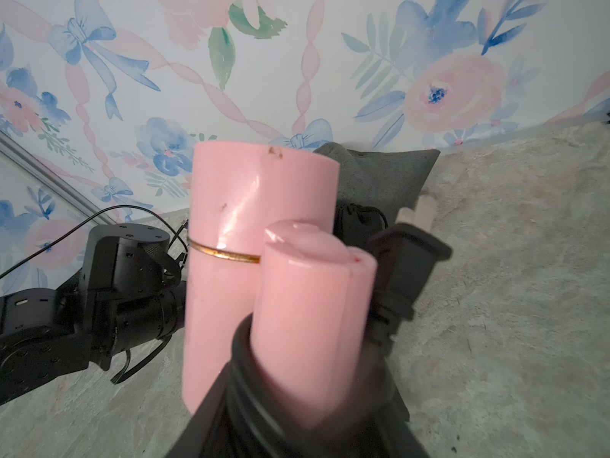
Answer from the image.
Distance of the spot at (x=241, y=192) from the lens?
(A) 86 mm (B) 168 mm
(A)
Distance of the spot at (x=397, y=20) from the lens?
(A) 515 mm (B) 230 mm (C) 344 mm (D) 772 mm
(C)
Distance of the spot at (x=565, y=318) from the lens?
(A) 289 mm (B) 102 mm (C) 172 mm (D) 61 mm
(A)
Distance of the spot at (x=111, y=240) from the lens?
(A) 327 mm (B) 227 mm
(B)
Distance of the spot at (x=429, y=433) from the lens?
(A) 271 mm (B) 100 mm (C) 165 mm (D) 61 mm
(A)
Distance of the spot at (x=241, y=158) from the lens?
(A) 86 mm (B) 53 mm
(A)
